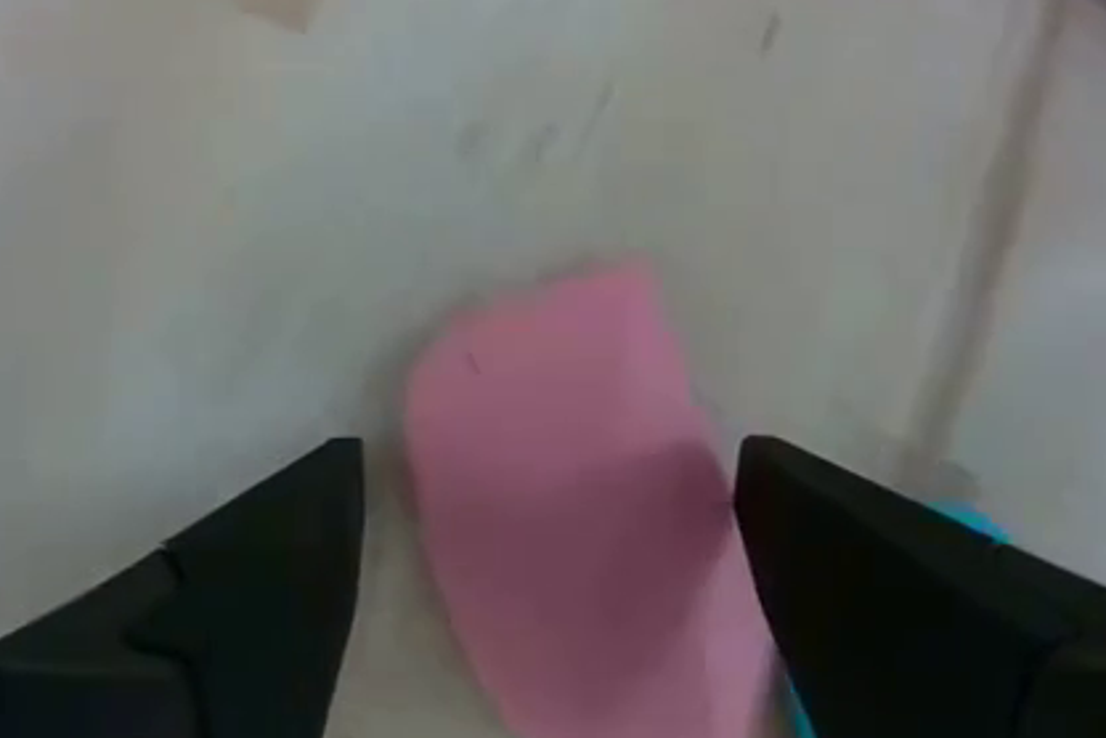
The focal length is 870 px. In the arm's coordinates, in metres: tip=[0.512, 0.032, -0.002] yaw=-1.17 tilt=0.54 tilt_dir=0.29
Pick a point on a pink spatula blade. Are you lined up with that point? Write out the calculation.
Pink spatula blade: at (560, 529)
Where the gripper would land: (572, 483)
Gap right in the picture: about -0.002 m
Gap up in the picture: about -0.006 m
Picture right, in the arm's axes = (cos(yaw), sin(yaw)) = (cos(-1.17), sin(-1.17)) = (0.390, -0.921)
Picture up, in the arm's axes = (-sin(yaw), cos(yaw)) = (0.921, 0.390)
Move = gap right * picture right + gap up * picture up = -0.002 * (0.390, -0.921) + (-0.006) * (0.921, 0.390) = (-0.006, 0.000) m
New position = tip + move = (0.512, 0.032) + (-0.006, 0.000) = (0.506, 0.032) m
Length of the move = sqrt((-0.006)^2 + 0.000^2) = 0.006 m
Lined up (within 0.02 m)? 0.006 < 0.02, so yes
